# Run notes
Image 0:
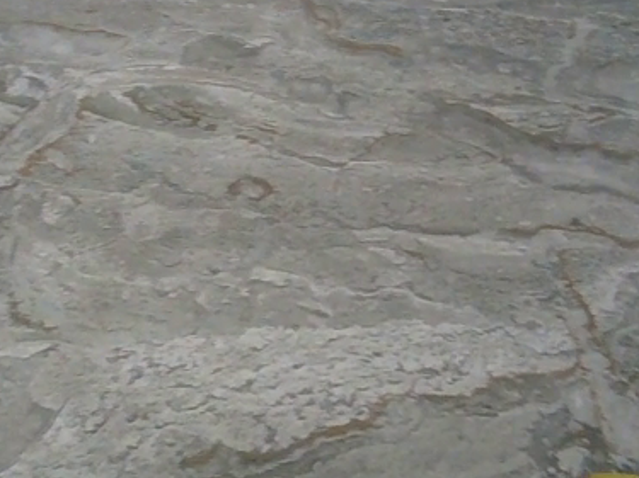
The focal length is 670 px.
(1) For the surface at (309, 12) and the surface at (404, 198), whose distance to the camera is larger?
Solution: surface at (309, 12)
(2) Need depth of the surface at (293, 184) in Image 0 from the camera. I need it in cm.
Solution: 22.0
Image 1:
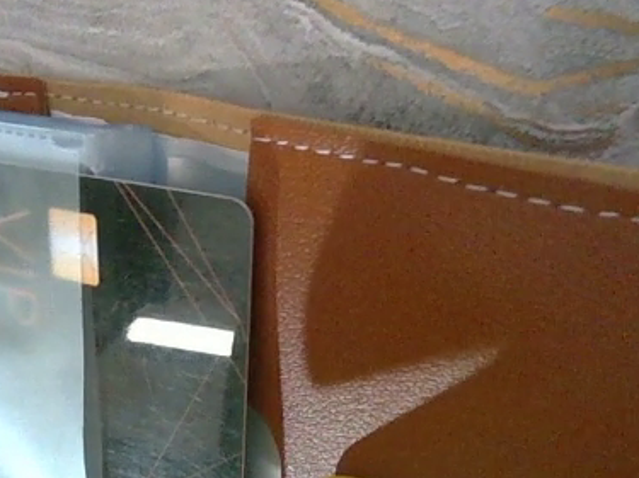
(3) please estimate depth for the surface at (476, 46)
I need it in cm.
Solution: 8.1
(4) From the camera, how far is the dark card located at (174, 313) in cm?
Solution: 9.1
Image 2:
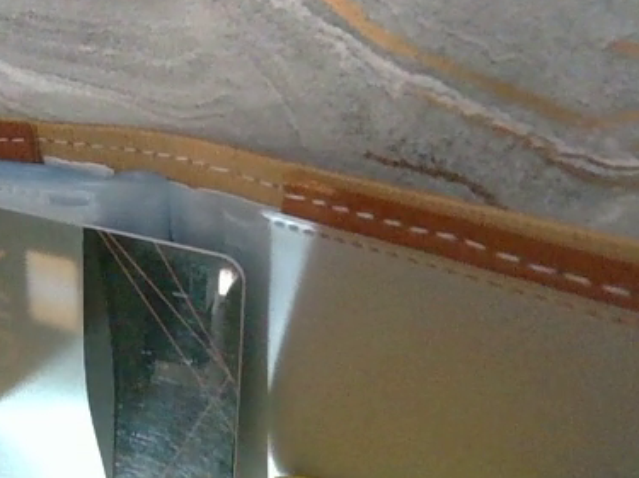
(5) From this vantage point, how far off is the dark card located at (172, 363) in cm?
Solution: 8.8
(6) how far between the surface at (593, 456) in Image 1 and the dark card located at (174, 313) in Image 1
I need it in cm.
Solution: 5.4
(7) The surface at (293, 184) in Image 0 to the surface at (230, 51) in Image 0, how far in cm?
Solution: 7.8
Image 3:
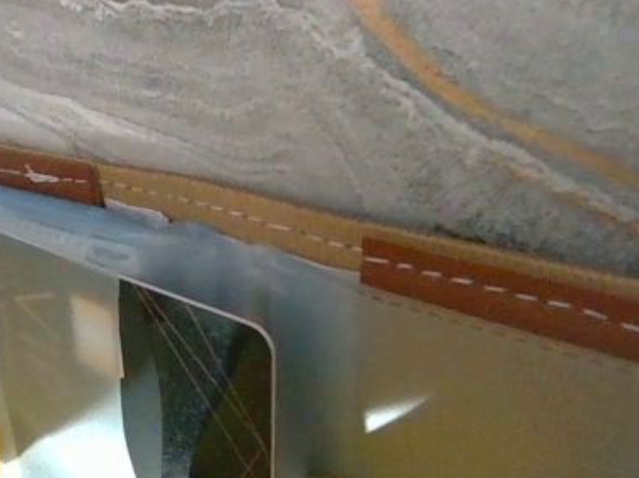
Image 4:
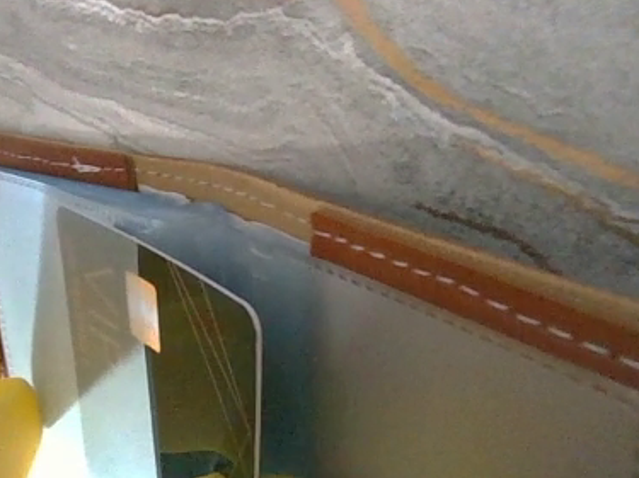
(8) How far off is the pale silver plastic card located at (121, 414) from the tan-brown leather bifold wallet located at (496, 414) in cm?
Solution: 6.6
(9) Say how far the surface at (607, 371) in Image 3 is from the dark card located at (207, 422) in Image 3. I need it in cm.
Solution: 4.9
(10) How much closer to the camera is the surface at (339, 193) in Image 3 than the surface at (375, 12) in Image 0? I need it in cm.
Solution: 21.2
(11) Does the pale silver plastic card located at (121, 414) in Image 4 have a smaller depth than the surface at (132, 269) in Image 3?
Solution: no
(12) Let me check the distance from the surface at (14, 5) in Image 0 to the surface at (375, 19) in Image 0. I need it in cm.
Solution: 15.7
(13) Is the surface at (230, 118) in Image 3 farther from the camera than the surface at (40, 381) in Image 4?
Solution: no
